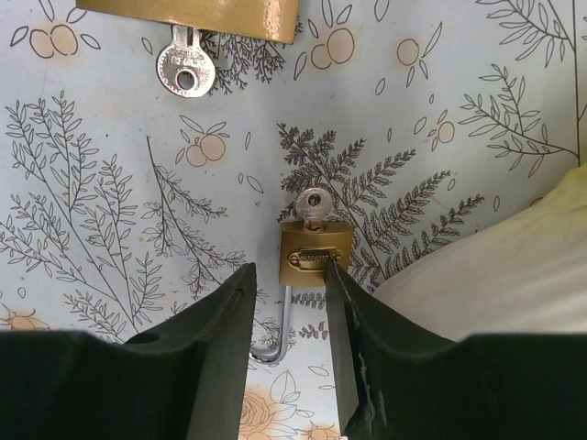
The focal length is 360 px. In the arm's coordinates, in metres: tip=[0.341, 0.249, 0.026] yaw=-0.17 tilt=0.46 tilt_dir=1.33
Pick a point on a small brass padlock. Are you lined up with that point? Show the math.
Small brass padlock: at (313, 240)
Going straight down, the gripper lands at: (290, 266)
Gap right in the image ≈ 0.009 m
Gap up in the image ≈ 0.012 m
Image right, in the arm's axes = (cos(yaw), sin(yaw)) = (cos(-0.17), sin(-0.17)) = (0.986, -0.169)
Image up, in the arm's axes = (-sin(yaw), cos(yaw)) = (0.169, 0.986)
Move = gap right × image right + gap up × image up = 0.009 × (0.986, -0.169) + 0.012 × (0.169, 0.986) = (0.011, 0.010) m
Goal = tip + move = (0.341, 0.249) + (0.011, 0.010) = (0.352, 0.259) m
Distance to move = √(0.011² + 0.010²) = 0.015 m
Lined up (within 0.02 m)? 0.015 < 0.02, so yes
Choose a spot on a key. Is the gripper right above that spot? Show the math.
Key: at (186, 72)
Going straight down, the gripper lands at: (290, 266)
Gap right in the image ≈ -0.035 m
Gap up in the image ≈ 0.075 m
Image right, in the arm's axes = (cos(yaw), sin(yaw)) = (cos(-0.17), sin(-0.17)) = (0.986, -0.169)
Image up, in the arm's axes = (-sin(yaw), cos(yaw)) = (0.169, 0.986)
Move = gap right × image right + gap up × image up = -0.035 × (0.986, -0.169) + 0.075 × (0.169, 0.986) = (-0.022, 0.080) m
Goal = tip + move = (0.341, 0.249) + (-0.022, 0.080) = (0.319, 0.329) m
Distance to move = √((-0.022)² + 0.080²) = 0.083 m
Lined up (within 0.02 m)? 0.083 ≥ 0.02, so no
